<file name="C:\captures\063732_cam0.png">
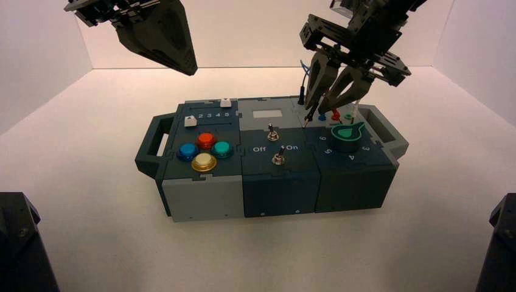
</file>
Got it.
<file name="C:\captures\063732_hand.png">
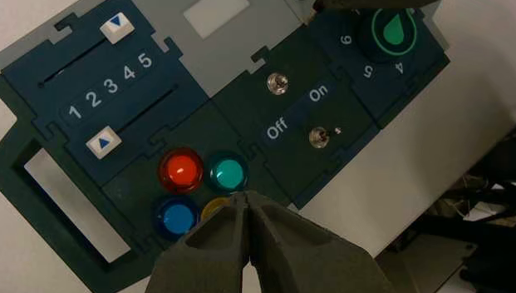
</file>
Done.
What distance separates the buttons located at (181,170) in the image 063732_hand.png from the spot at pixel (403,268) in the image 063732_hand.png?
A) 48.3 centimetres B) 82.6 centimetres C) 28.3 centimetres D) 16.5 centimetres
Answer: A) 48.3 centimetres
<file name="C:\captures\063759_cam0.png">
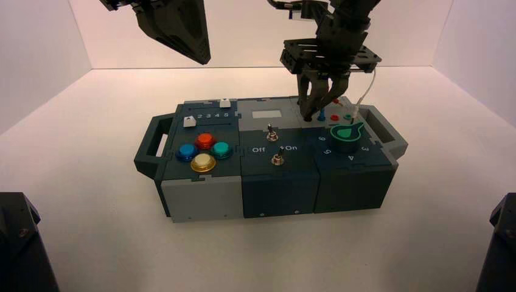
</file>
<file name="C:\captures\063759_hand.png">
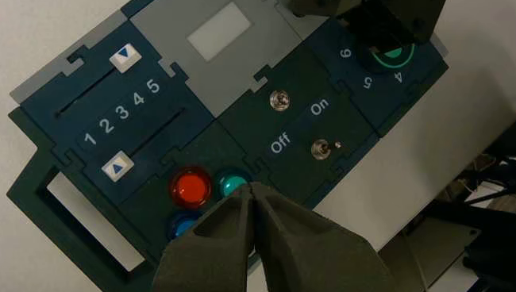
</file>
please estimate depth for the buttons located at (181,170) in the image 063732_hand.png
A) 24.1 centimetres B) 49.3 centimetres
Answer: A) 24.1 centimetres
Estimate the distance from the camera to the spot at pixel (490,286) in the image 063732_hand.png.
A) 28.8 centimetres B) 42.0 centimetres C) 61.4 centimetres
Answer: B) 42.0 centimetres
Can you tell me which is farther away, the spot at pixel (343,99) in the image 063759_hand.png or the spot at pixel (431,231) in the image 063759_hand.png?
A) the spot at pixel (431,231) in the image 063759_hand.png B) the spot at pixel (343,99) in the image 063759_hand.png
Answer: A) the spot at pixel (431,231) in the image 063759_hand.png
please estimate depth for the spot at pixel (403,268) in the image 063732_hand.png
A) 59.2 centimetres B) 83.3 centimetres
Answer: A) 59.2 centimetres
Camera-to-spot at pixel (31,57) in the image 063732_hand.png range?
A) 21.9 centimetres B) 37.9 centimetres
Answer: A) 21.9 centimetres
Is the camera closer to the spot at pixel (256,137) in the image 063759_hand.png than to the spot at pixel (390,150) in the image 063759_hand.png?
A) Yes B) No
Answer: A) Yes
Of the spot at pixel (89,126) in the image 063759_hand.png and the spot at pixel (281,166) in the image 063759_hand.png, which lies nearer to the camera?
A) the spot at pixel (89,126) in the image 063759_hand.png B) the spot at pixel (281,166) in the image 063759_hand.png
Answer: A) the spot at pixel (89,126) in the image 063759_hand.png
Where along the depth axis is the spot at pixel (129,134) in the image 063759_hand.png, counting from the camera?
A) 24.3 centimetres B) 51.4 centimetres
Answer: A) 24.3 centimetres
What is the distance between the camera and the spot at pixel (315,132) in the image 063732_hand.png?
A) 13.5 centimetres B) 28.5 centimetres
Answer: B) 28.5 centimetres
